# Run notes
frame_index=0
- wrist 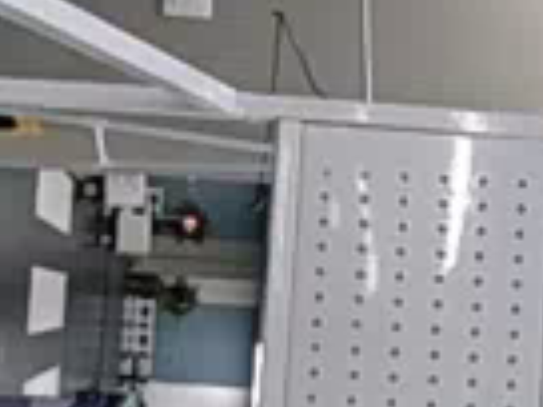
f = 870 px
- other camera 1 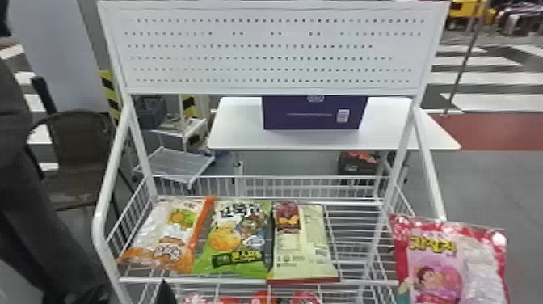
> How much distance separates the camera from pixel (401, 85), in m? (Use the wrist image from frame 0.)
2.27
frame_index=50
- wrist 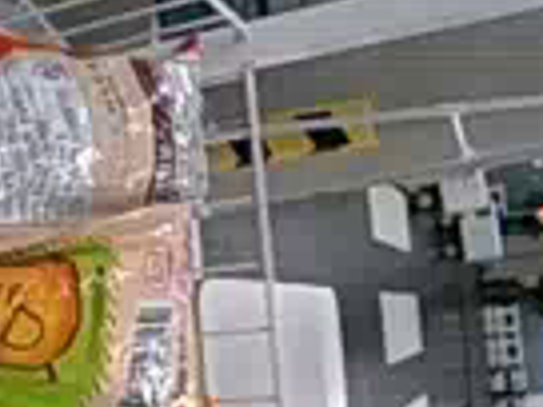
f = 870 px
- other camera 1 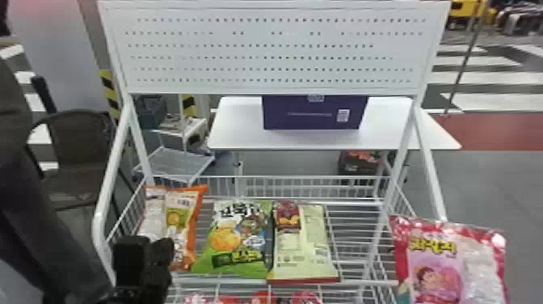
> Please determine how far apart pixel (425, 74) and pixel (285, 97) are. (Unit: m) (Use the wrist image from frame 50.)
0.33
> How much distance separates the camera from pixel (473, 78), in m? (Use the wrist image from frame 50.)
2.03
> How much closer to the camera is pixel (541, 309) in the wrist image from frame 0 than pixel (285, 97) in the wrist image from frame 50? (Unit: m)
1.61
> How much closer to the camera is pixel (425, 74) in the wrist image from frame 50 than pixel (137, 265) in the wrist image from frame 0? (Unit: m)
7.87
